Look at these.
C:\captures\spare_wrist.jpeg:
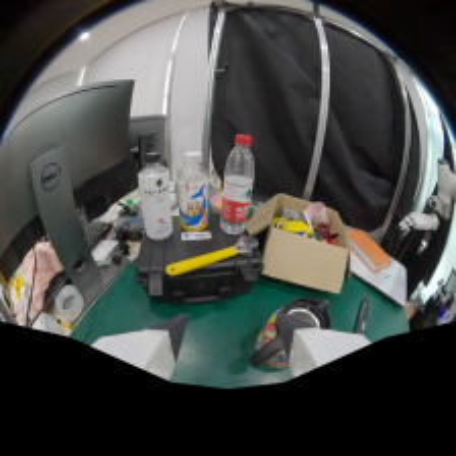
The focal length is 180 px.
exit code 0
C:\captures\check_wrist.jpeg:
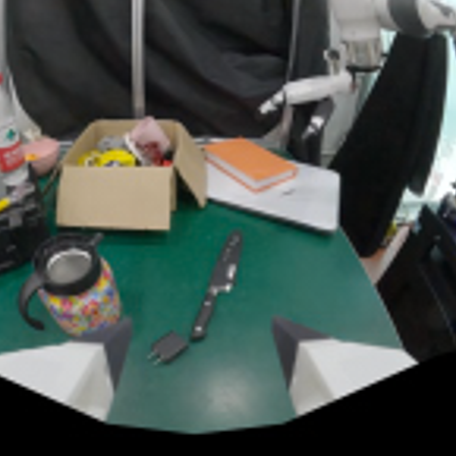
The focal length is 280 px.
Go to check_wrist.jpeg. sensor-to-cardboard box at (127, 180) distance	50.3 cm.
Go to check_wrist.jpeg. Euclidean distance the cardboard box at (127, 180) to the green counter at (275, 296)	35.1 cm.
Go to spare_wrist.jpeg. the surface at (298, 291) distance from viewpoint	44.0 cm.
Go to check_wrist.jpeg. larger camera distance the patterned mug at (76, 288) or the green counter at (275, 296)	The green counter.
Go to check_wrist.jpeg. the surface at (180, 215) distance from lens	60.8 cm.
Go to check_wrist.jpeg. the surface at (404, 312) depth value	82.2 cm.
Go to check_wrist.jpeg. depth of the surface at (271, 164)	73.3 cm.
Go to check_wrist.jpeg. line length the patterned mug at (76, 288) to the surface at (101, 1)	76.6 cm.
